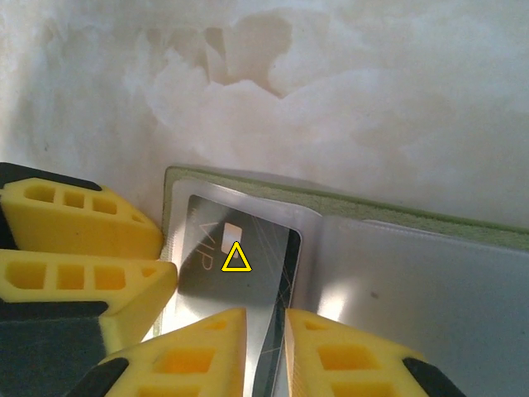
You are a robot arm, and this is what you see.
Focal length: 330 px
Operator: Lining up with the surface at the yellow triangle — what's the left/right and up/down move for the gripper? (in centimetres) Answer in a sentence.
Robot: Shift 1.1 centimeters left and 0.1 centimeters up.
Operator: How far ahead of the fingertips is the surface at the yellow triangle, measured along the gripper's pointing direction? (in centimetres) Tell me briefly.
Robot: 3.2 centimeters from the fingertips.
